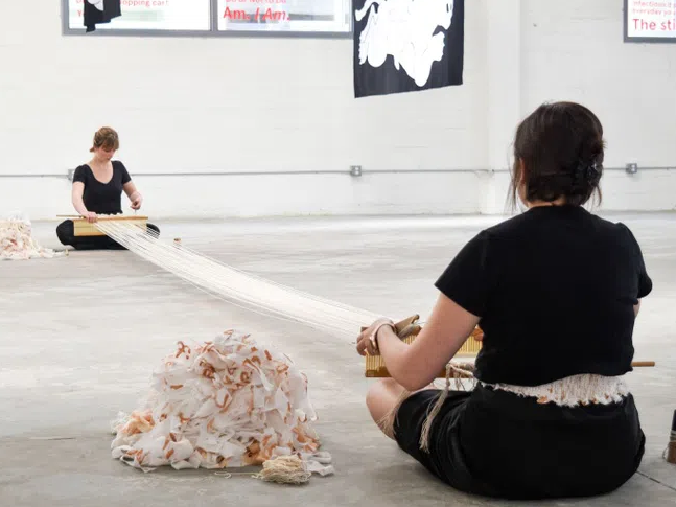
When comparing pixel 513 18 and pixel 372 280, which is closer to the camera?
pixel 372 280

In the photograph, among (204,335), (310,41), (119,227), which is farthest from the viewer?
(310,41)

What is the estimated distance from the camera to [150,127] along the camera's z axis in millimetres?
13642

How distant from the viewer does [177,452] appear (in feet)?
8.25

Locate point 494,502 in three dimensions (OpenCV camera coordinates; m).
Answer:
(0.32, 0.51, 2.26)

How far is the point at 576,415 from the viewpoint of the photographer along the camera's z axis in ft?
7.06

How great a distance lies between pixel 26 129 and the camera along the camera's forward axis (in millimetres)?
13244

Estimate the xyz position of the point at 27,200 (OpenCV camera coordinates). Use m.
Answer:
(-3.82, -0.66, 13.29)

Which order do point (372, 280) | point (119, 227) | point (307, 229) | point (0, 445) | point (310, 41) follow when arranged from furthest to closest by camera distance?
1. point (310, 41)
2. point (307, 229)
3. point (119, 227)
4. point (372, 280)
5. point (0, 445)

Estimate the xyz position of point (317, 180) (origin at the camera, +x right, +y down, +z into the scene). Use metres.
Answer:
(-0.27, -0.96, 14.26)

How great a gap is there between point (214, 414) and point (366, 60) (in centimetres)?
695

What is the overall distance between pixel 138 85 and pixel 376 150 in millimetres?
3219

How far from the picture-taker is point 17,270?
716 centimetres

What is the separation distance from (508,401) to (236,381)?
738 mm

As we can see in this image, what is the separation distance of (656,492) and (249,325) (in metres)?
2.74

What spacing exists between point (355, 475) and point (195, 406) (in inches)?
17.0

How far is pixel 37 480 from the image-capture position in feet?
7.84

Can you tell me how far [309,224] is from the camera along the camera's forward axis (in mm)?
12487

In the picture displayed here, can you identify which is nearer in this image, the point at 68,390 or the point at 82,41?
the point at 68,390

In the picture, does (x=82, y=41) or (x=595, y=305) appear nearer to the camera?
(x=595, y=305)

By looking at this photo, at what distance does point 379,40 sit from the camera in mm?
8988

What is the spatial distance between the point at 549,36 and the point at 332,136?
334 centimetres

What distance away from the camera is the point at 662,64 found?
50.2ft
